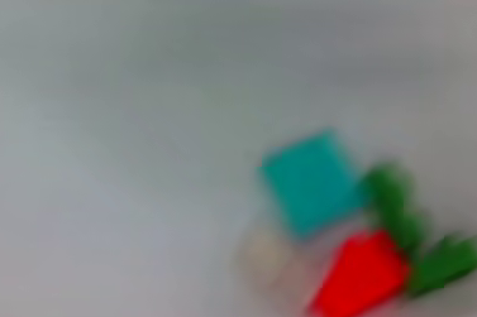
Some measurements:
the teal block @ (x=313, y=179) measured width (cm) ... 3.4
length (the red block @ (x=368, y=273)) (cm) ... 4.0
